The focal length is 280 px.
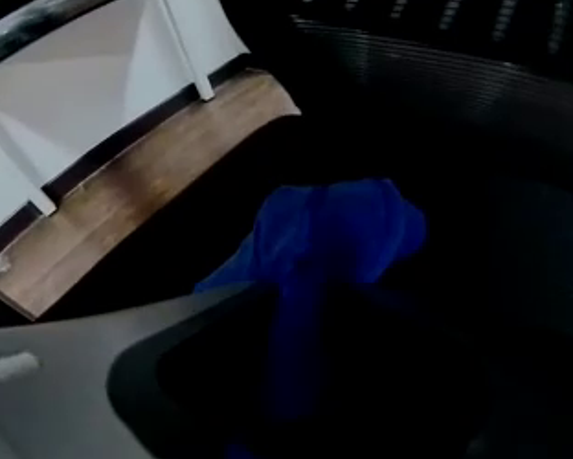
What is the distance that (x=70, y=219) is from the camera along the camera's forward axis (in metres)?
0.987

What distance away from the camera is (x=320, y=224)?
0.118 m

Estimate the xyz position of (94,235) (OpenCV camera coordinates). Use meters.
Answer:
(-0.675, 0.057, 0.914)

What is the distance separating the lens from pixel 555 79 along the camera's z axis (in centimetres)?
9.7

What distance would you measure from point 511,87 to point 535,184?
0.093 meters

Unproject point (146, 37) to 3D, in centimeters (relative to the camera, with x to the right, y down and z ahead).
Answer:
(-64.9, -79.7, 96.0)

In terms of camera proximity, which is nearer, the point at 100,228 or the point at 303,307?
the point at 303,307

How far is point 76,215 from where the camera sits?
0.993 m

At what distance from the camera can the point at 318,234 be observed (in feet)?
0.383

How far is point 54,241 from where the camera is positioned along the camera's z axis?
3.086ft

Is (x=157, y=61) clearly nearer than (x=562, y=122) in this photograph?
No

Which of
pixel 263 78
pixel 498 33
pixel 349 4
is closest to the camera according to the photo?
pixel 498 33

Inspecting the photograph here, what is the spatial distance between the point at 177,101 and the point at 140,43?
1.130ft

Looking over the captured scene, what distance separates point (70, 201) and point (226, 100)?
854 millimetres

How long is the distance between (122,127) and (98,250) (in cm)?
60.3

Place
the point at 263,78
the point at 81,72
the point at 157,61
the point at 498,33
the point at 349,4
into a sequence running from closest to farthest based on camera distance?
the point at 498,33 < the point at 349,4 < the point at 81,72 < the point at 157,61 < the point at 263,78

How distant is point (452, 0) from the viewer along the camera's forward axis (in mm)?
102

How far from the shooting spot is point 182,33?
3.400 ft

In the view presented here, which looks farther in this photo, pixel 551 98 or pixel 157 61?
pixel 157 61

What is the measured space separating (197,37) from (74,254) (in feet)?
3.616

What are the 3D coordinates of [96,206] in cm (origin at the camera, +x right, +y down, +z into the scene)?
(-74.2, -5.1, 99.7)

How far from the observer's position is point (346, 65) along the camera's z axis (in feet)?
0.601

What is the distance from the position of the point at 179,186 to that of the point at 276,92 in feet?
2.109
